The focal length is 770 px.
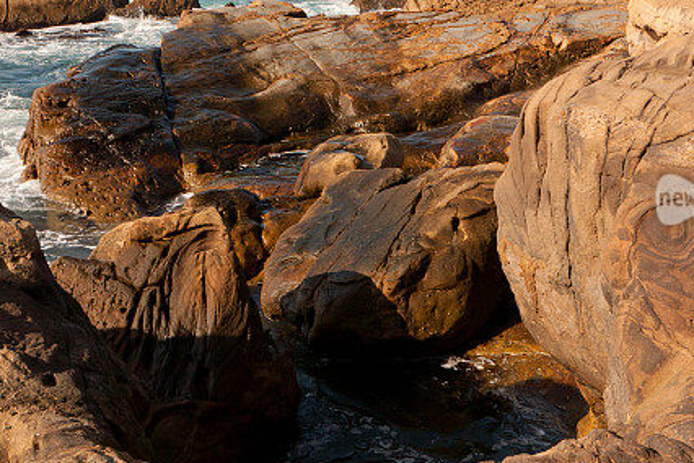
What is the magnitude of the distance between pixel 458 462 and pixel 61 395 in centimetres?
434

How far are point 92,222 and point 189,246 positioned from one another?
8167mm

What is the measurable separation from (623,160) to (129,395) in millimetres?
4928

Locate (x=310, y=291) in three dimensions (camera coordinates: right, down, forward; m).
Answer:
(-0.49, 0.79, 10.37)

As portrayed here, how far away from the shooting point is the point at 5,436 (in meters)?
5.03

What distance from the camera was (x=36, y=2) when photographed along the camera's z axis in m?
37.2

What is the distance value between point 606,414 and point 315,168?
7.83 metres

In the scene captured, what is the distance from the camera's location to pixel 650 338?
261 inches

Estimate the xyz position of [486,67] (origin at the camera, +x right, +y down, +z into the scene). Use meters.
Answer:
(3.80, -4.47, 20.60)

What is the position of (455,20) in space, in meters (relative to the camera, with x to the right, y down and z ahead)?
(3.25, -6.32, 22.59)

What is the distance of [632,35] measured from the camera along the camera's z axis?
14.6 m

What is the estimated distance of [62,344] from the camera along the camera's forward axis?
580 cm

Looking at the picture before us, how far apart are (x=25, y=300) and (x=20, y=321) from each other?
0.73 ft

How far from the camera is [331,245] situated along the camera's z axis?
35.8ft

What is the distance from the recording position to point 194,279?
26.1ft

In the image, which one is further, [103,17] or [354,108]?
[103,17]

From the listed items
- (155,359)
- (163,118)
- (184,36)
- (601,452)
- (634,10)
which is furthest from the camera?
(184,36)

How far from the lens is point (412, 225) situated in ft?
33.8

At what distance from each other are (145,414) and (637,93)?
17.9 ft

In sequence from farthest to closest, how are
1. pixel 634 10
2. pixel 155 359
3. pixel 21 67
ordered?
pixel 21 67 > pixel 634 10 > pixel 155 359

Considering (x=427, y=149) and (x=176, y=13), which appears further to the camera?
(x=176, y=13)

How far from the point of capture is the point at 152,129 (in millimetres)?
17887

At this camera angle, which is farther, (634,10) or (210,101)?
(210,101)
